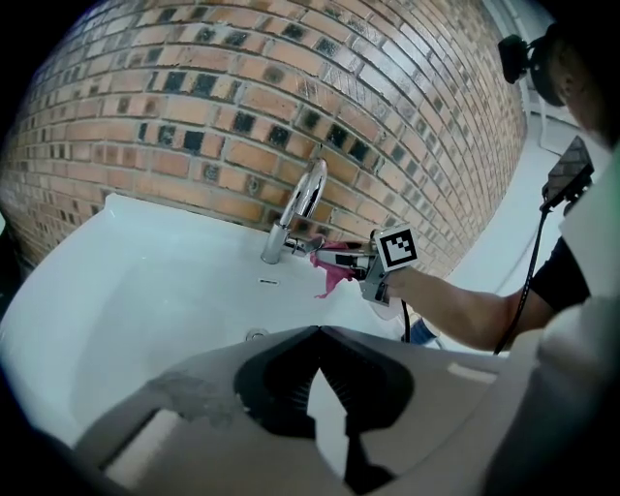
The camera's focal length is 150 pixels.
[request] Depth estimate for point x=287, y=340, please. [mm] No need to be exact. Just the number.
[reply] 77
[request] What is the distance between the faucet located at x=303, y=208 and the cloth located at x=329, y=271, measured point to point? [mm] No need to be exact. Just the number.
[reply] 180
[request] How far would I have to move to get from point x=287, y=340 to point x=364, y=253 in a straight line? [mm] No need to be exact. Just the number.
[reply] 213
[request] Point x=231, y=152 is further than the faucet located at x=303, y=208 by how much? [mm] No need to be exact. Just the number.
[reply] 86
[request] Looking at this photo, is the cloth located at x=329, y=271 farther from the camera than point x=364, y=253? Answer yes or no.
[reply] Yes
